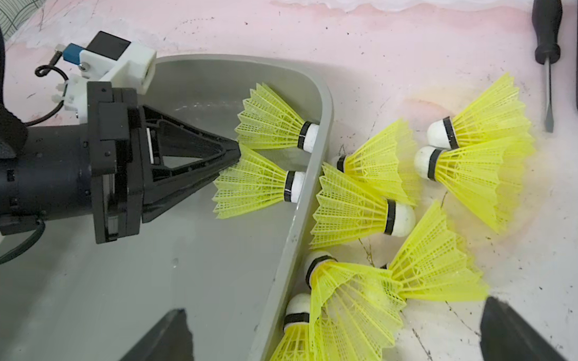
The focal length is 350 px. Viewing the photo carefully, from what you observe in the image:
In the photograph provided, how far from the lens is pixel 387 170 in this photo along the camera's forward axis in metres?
0.257

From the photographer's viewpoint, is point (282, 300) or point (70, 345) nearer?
point (282, 300)

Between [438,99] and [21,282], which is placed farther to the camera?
[21,282]

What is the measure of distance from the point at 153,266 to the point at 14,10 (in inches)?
25.31

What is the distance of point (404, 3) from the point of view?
15.35 inches

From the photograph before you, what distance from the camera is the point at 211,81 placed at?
0.382 meters

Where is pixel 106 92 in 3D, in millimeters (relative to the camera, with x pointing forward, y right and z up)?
(232, -113, 53)

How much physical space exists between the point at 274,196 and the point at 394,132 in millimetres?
110

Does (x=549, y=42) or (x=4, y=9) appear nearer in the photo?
(x=549, y=42)

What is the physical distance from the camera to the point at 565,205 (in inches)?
9.68

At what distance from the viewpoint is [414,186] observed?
284 mm

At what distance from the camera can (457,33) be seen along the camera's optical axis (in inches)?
13.57

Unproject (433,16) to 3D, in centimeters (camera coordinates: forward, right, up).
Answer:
(36.6, 16.5, 17.4)

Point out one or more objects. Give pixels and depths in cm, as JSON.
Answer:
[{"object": "loose shuttlecocks", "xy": [379, 209], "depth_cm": 26.7}]

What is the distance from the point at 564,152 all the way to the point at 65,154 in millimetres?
353

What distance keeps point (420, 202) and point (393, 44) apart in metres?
0.178

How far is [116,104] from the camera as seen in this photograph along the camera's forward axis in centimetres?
23.0

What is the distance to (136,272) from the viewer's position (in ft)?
1.145
